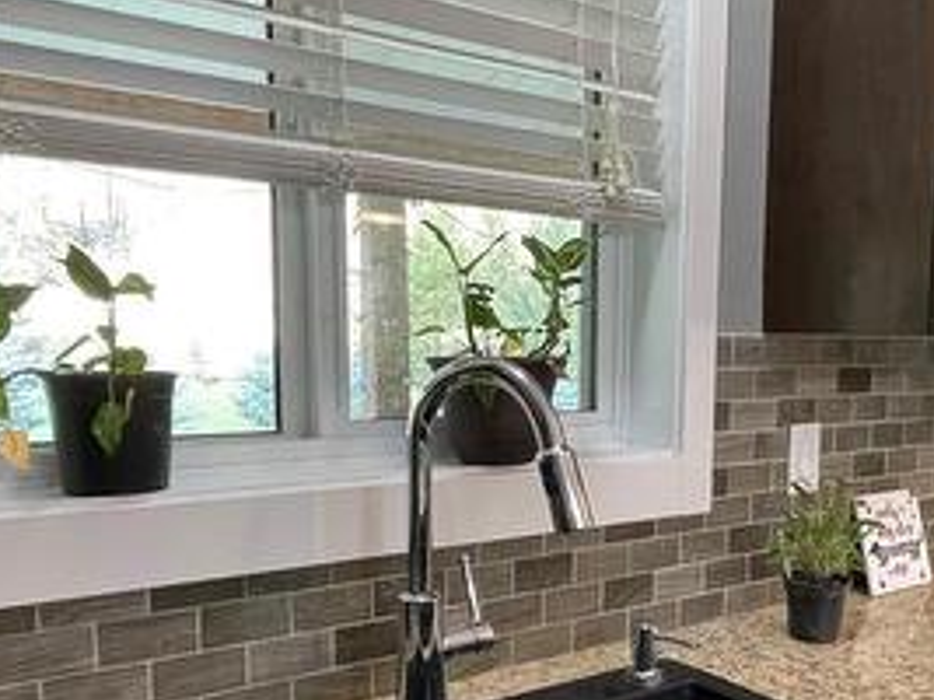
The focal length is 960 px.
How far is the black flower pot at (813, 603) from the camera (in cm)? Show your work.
Edge pixels: (816, 574), (816, 644)
True size ≈ 10.6 cm
Size in pixels = 644 − 574 = 70 px
Distance from the camera = focal length × true size ÷ size in pixels = 960 × 10.6 ÷ 70 = 145.4 cm
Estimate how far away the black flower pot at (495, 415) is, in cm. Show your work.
Edge pixels: (439, 452), (556, 362)
True size ≈ 19.1 cm
Size in pixels = √((556 − 439)² + (452 − 362)²) = 148 px
Distance from the camera = focal length × true size ÷ size in pixels = 960 × 19.1 ÷ 148 = 123.9 cm
